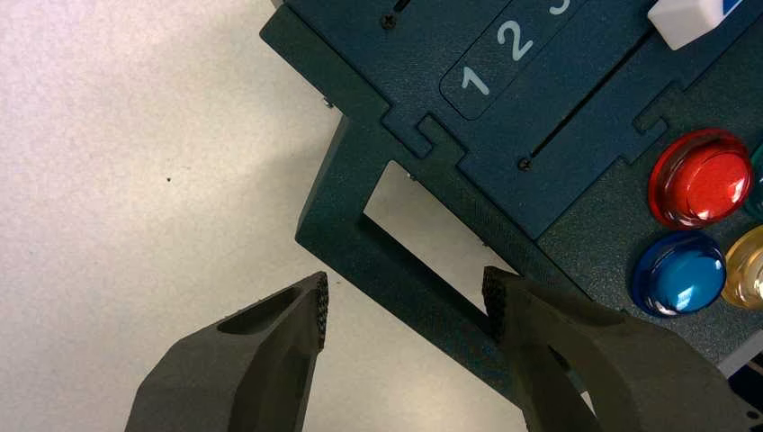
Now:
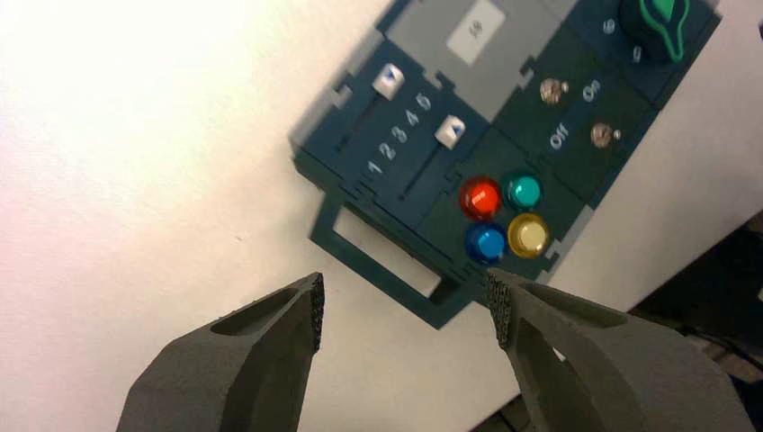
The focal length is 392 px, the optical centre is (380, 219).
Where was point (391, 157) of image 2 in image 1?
[522, 61]
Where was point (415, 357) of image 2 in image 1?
[457, 384]
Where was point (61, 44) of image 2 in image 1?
out of view
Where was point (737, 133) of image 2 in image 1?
out of view
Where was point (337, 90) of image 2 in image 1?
out of view
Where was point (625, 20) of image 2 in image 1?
out of view
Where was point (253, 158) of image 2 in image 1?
[198, 24]
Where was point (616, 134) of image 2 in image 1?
out of view
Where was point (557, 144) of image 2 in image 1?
out of view
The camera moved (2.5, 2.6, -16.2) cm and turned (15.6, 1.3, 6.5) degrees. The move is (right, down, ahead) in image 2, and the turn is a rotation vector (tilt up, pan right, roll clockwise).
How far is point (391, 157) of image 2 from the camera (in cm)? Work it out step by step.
Same point in image 1: (522, 61)
Lens distortion: small
Corrected for the turn = (522, 61) rotated by (-15.6, -1.3, -6.5) degrees = (491, 163)
Parallax in x = 491 - 391 = 100 px
Pixels from centre = 491 - 380 = 111 px
Depth = (focal length × move right - pixels from centre × move ahead) / parallax = (392 × 2.5 - 111 × (-16.2)) / 100 = (980 - (-1798.2)) / 100 = 2778.2 / 100 = 27.8 cm
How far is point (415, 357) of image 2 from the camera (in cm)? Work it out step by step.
Same point in image 1: (457, 384)
Lens distortion: small
Corrected for the turn = (457, 384) rotated by (-15.6, -1.3, -6.5) degrees = (488, 516)
Parallax in y = 516 - 357 = 159 px
Pixels from centre = 516 - 219 = 297 px
Depth = (focal length × move down - pixels from centre × move ahead) / parallax = (392 × 2.6 - 297 × (-16.2)) / 159 = (1019.2 - (-4811.4)) / 159 = 5830.6 / 159 = 36.7 cm
